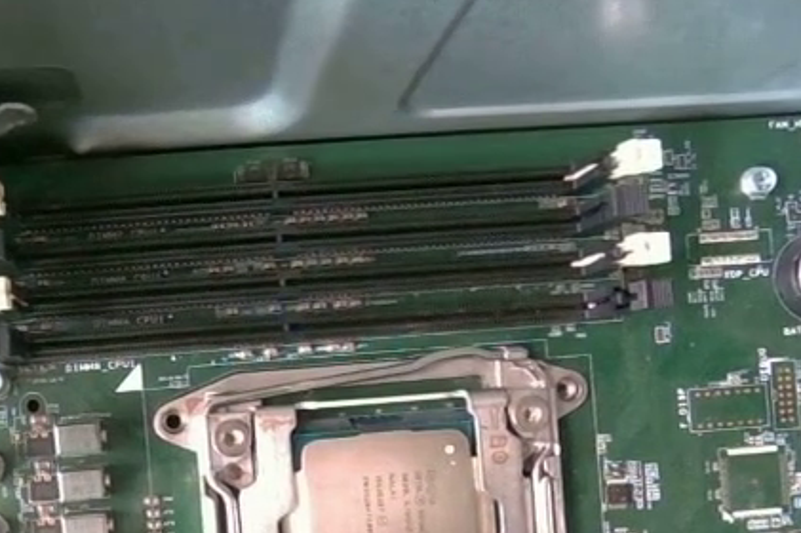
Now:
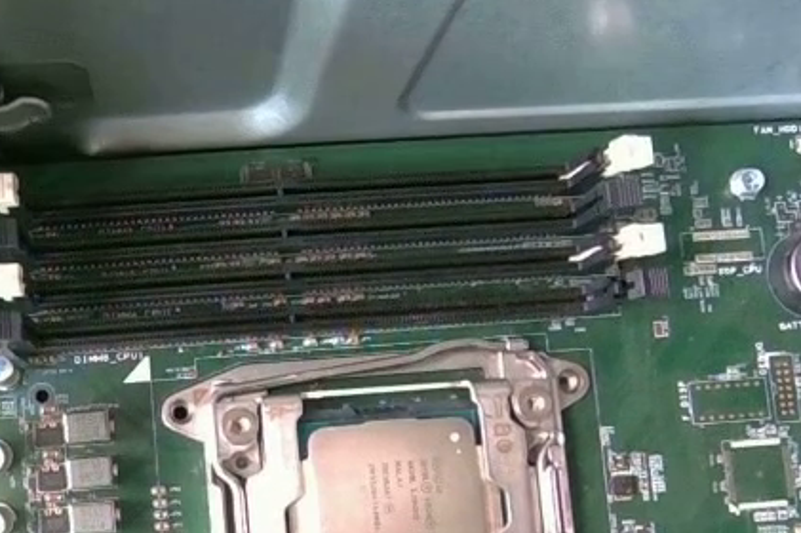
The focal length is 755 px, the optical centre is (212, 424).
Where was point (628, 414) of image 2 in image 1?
[626, 421]
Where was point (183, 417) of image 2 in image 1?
[176, 427]
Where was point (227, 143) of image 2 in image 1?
[221, 141]
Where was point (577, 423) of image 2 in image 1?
[573, 431]
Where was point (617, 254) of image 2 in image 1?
[621, 261]
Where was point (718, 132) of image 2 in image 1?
[731, 127]
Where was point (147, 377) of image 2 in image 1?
[139, 386]
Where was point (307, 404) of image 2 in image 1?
[301, 415]
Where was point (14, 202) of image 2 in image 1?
[0, 211]
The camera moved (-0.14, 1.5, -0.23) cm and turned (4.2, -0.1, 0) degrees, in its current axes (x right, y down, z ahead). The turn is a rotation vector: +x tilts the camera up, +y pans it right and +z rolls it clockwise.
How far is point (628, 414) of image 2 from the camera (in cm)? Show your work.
Match in image 1: (626, 421)
Lens distortion: small
Without the rotation = (626, 421) rotated by (-4.2, 0.1, 0) degrees = (629, 476)
Parallax in y = 476 - 414 = 62 px
Pixels from centre = 476 - 424 = 52 px
Depth = (focal length · move down - pixels from centre · move ahead) / parallax = (755 · 1.5 - 52 · (-0.23)) / 62 = (1132.5 - (-11.96)) / 62 = 1144.46 / 62 = 18.5 cm
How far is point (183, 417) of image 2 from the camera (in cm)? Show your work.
Match in image 1: (176, 427)
Lens distortion: small
Without the rotation = (176, 427) rotated by (-4.2, 0.1, 0) degrees = (177, 482)
Parallax in y = 482 - 417 = 65 px
Pixels from centre = 482 - 424 = 58 px
Depth = (focal length · move down - pixels from centre · move ahead) / parallax = (755 · 1.5 - 58 · (-0.23)) / 65 = (1132.5 - (-13.34)) / 65 = 1145.84 / 65 = 17.6 cm
